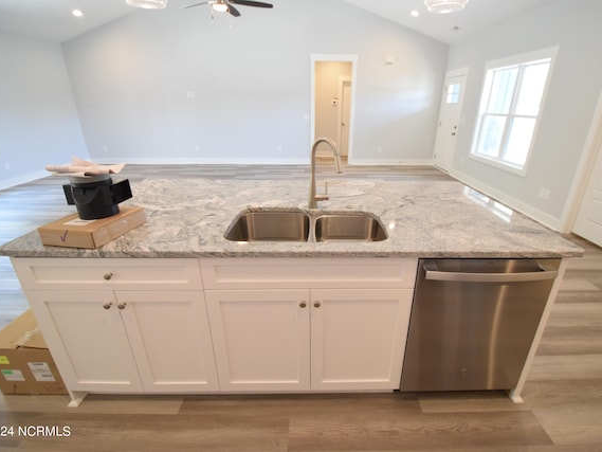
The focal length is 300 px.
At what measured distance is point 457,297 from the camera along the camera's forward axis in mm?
1220

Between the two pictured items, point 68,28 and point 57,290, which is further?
point 68,28

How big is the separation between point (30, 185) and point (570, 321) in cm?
780

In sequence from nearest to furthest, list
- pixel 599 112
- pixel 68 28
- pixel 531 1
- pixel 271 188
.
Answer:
1. pixel 271 188
2. pixel 599 112
3. pixel 531 1
4. pixel 68 28

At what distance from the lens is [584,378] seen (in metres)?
1.60

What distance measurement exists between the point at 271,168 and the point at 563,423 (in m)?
6.11

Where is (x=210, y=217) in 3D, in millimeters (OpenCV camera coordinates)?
(-430, -41, 1436)

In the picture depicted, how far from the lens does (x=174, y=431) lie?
1414mm

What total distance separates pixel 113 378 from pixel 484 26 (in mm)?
6432

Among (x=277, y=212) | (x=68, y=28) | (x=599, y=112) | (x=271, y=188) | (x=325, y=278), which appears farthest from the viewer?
(x=68, y=28)

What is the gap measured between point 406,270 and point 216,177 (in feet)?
17.8

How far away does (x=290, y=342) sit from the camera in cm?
135

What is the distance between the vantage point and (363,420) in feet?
4.66

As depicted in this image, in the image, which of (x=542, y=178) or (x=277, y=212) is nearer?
(x=277, y=212)

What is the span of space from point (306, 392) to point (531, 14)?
5180 millimetres

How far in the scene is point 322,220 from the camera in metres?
1.58

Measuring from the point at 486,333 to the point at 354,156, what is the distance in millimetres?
6121

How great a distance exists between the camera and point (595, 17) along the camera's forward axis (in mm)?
2890

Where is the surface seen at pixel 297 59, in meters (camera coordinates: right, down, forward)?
(-0.05, -3.55, 6.34)

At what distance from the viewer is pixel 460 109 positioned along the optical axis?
5.65m

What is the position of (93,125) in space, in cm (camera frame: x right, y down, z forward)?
(-476, -231, 706)

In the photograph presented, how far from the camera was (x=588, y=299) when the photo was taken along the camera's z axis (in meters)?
2.24

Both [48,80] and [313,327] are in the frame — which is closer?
[313,327]
